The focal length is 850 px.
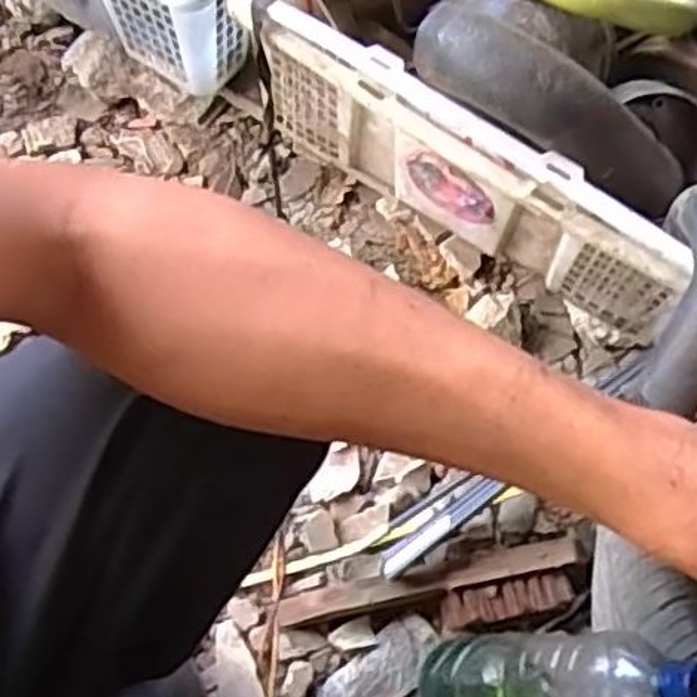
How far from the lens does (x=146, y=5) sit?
716 mm

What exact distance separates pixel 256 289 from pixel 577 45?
1.600 feet

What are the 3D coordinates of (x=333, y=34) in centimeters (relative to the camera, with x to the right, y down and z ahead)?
(-1.2, -24.7, 64.4)

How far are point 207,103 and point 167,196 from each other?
62.1 cm

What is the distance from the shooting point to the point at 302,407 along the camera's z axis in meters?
0.301

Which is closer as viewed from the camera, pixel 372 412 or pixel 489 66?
pixel 372 412

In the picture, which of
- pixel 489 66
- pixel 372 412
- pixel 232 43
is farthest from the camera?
pixel 232 43

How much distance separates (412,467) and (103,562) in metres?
0.402

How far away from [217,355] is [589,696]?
410mm

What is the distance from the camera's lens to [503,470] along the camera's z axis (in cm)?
29.6

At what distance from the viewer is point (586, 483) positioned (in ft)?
0.926

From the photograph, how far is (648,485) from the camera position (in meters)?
0.275

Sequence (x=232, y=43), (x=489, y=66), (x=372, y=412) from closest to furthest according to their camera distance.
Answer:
(x=372, y=412), (x=489, y=66), (x=232, y=43)

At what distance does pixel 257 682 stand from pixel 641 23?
58.6 centimetres

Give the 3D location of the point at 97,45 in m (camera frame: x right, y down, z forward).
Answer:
(-0.275, -0.332, 0.893)

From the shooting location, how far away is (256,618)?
2.290 ft

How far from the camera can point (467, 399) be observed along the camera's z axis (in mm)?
285

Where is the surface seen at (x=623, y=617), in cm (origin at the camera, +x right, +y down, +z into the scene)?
(17.7, 17.0, 58.1)

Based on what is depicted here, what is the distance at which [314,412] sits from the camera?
0.990 feet

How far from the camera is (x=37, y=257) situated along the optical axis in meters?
0.288

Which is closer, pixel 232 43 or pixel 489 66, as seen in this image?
pixel 489 66

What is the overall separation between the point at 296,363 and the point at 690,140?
55.9cm
